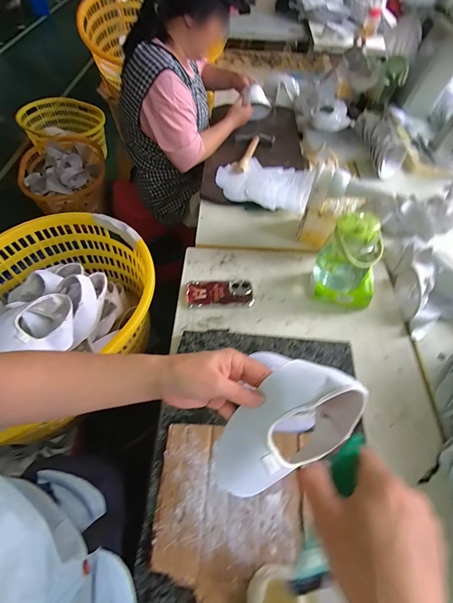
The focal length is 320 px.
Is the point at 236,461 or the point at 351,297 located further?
the point at 351,297

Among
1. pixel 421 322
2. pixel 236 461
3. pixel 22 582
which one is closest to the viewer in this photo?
pixel 22 582

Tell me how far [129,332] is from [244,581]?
45.9 cm

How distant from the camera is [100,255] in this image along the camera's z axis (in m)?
0.948

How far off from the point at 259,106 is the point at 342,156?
35.4cm

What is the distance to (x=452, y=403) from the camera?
63.3cm

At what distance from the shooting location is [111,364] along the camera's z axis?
0.349 m

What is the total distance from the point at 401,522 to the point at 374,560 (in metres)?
0.029

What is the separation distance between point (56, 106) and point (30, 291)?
6.883 feet

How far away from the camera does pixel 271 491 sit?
541 millimetres

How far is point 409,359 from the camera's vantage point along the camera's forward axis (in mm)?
727

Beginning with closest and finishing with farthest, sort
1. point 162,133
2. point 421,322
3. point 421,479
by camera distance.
point 421,479, point 421,322, point 162,133

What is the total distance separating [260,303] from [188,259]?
0.770 feet

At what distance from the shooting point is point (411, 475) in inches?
23.17

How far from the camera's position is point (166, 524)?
509mm

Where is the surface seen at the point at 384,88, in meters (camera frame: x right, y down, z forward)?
(0.625, -0.851, 1.268)

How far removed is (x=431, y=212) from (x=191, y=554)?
102.1 centimetres

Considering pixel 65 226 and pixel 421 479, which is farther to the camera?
pixel 65 226

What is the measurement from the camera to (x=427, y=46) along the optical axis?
117.3cm

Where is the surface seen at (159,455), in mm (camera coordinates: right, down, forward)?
(-121, 275, 574)

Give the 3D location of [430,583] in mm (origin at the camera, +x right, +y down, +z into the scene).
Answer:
(117, 163, 191)

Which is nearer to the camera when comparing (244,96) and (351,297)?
(351,297)

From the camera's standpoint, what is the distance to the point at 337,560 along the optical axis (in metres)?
0.209
